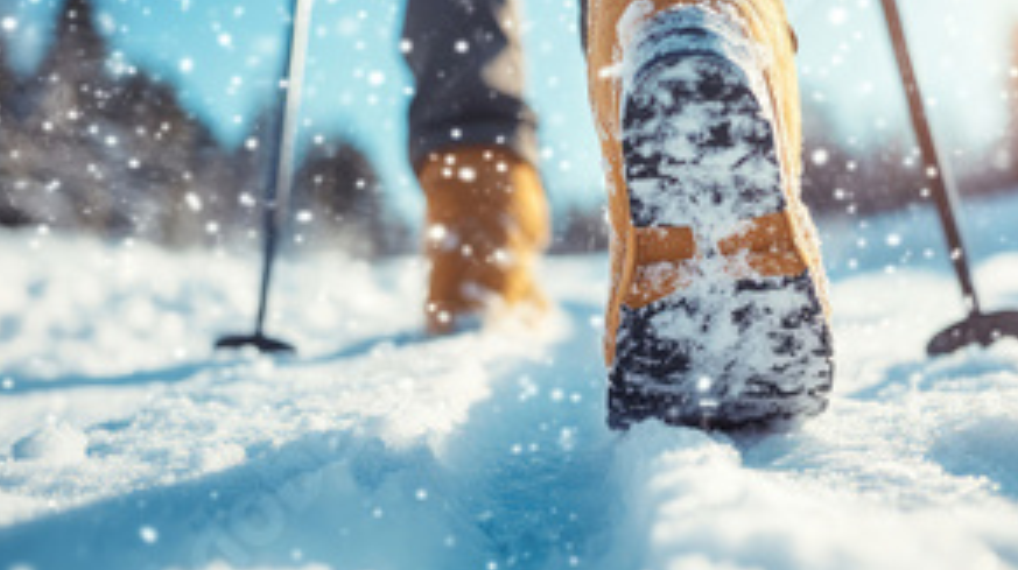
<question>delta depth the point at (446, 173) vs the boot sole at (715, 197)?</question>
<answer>0.452 meters</answer>
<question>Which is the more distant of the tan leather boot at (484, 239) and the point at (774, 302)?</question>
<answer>the tan leather boot at (484, 239)</answer>
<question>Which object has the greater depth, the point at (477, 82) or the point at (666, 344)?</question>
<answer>the point at (477, 82)</answer>
